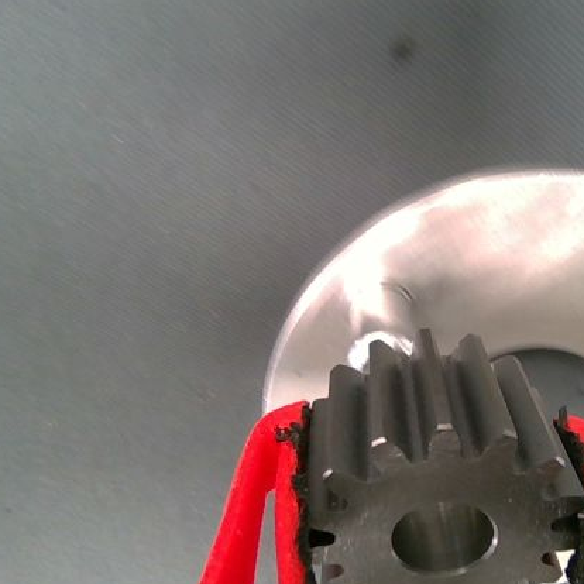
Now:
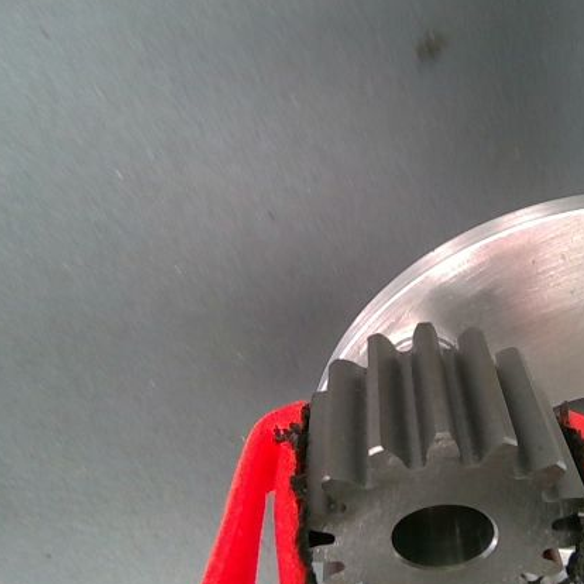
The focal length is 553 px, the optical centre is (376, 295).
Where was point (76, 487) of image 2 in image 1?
[45, 440]
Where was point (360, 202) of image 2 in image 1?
[334, 179]
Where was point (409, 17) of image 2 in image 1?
[386, 22]
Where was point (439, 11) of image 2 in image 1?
[411, 20]
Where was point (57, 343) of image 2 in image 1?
[41, 296]
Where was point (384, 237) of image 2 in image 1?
[353, 211]
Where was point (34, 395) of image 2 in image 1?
[12, 346]
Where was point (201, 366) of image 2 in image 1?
[177, 323]
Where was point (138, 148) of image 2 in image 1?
[138, 117]
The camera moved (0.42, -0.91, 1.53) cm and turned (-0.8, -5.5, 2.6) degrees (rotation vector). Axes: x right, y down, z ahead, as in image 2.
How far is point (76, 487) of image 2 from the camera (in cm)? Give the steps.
Same point in image 1: (45, 440)
Lens distortion: small
Corrected for the turn = (45, 440) rotated by (0.8, 5.5, -2.6) degrees = (121, 438)
Parallax in y = 438 - 487 = -49 px
Pixels from centre = 438 - 295 = 143 px
Depth = (focal length * move down - pixels from centre * move ahead) / parallax = (553 * (-0.91) - 143 * 1.53) / (-49) = (-503.23 - 218.79) / (-49) = -722.02 / (-49) = 14.7 cm
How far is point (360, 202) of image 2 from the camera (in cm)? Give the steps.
Same point in image 1: (334, 179)
Lens distortion: small
Corrected for the turn = (334, 179) rotated by (0.8, 5.5, -2.6) degrees = (382, 172)
Parallax in y = 172 - 202 = -30 px
Pixels from centre = 172 - 295 = -123 px
Depth = (focal length * move down - pixels from centre * move ahead) / parallax = (553 * (-0.91) - (-123) * 1.53) / (-30) = (-503.23 - (-188.19)) / (-30) = -315.04 / (-30) = 10.5 cm
